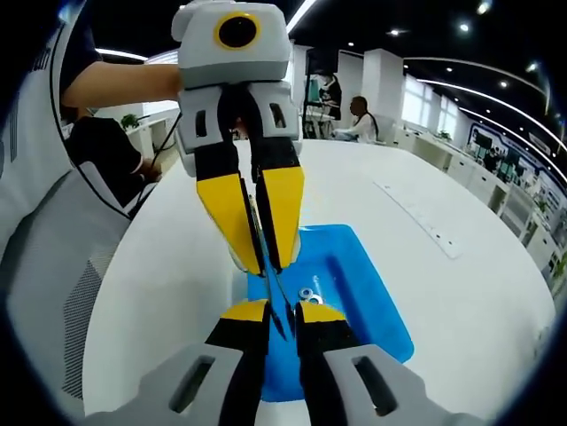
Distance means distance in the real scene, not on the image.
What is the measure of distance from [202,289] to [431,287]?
0.314 meters

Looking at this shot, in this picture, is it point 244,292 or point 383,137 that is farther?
point 383,137

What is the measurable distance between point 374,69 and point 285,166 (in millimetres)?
4555

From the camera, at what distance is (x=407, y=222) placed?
326 millimetres

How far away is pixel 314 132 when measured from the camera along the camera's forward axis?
2198 millimetres

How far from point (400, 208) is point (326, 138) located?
7.012ft

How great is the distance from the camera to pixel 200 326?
0.158m

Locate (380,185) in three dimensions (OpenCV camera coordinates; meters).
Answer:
(0.258, -0.087, 0.456)

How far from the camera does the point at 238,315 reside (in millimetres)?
84

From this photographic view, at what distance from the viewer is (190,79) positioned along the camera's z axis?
9.1 cm

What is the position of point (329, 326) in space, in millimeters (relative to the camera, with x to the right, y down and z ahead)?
(21, 51, 76)

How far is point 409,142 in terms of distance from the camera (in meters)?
2.407

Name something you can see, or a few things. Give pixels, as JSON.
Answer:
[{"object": "tweezers", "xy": [278, 325]}]

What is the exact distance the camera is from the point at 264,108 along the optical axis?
10.6cm

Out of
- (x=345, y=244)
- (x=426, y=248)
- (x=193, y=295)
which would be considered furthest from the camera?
(x=426, y=248)

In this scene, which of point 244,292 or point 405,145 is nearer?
point 244,292

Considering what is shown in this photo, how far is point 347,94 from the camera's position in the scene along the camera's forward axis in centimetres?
362.8

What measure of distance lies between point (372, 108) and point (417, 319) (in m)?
4.293
